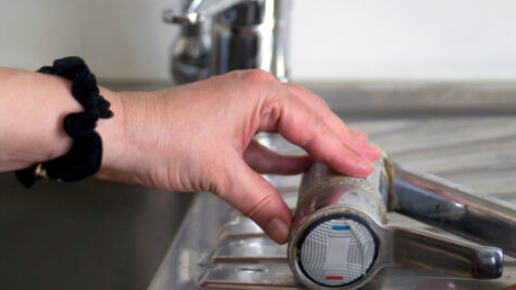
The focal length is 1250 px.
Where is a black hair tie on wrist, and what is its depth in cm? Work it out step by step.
Position in the image: (75, 126)
Edges: (64, 181), (86, 64)
Size in pixels = sqrt((86 - 64)**2 + (181 - 64)**2) = 119 px
Actual size ~ 6.3 cm
Depth = focal length * actual size / size in pixels = 1250 * 6.3 / 119 = 66.2 cm
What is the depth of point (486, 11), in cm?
98.0
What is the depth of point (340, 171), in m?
0.679
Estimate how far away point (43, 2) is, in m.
0.964
